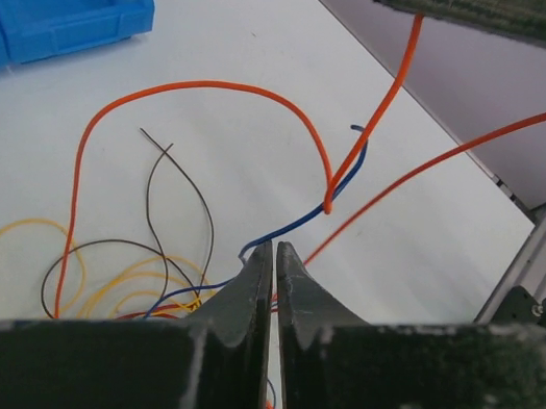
Tell me how far into the scene point (524, 61) sits, measured from the camera. No need to be exact. Answer in a sentence. The depth is 0.57m.
Tell me how far into the scene point (17, 103) sits, measured from the camera. No need to be exact. Answer in a sentence. The depth is 0.40m.
Tell me how far into the scene point (411, 172) sits, measured from the camera. No need to be exact. Answer in a sentence. The depth is 0.54m.
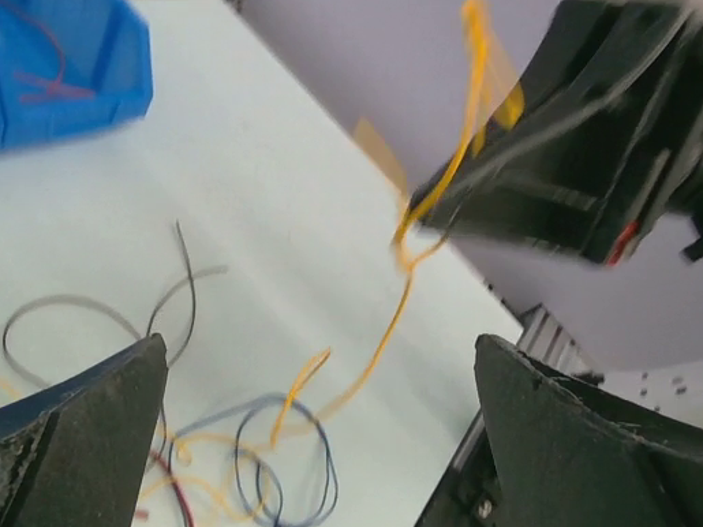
Tell me how far into the scene point (511, 127) sits, measured from the camera. No need to be exact. Answer in a sentence. The depth is 0.21m.
Tell me how far into the scene point (109, 8) sits, measured from the camera. No need to be exact. Answer in a sentence. The depth is 0.52m.
Tell me how far into the scene point (624, 306) sits, measured from the camera. No need to be exact. Answer in a sentence. The depth is 0.80m.
